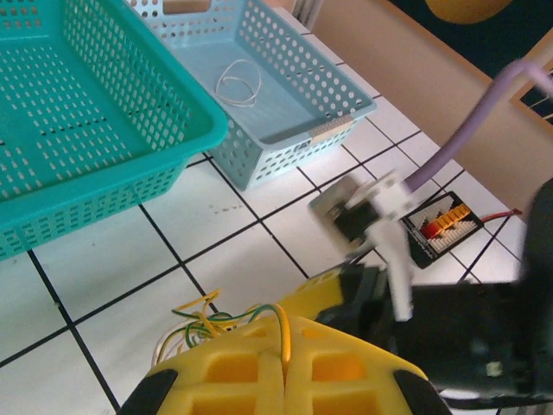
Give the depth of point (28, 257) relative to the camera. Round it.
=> Point (28, 257) sits 28 cm from the camera.
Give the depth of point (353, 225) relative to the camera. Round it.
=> Point (353, 225) sits 18 cm from the camera.
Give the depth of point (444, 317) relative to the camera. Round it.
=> Point (444, 317) sits 17 cm from the camera.
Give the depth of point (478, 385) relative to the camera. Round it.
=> Point (478, 385) sits 17 cm from the camera.
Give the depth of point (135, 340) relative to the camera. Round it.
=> Point (135, 340) sits 27 cm from the camera.
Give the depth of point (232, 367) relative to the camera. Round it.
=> Point (232, 367) sits 7 cm from the camera.
